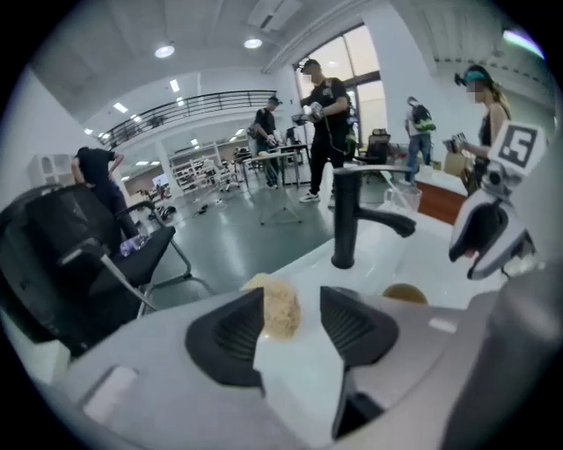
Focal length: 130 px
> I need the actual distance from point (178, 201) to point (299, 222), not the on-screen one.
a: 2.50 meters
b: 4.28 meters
b
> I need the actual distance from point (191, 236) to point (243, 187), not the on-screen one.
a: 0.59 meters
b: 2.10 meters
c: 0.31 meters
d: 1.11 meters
b
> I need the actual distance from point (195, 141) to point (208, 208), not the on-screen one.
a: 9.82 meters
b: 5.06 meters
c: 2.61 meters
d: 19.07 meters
b
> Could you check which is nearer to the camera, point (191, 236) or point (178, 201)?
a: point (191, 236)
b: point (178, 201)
a
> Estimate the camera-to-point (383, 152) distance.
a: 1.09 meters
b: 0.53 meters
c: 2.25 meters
c
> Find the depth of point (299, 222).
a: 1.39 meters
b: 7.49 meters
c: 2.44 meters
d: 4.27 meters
a
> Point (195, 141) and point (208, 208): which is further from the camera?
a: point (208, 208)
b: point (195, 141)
b
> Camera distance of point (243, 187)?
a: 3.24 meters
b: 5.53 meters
a
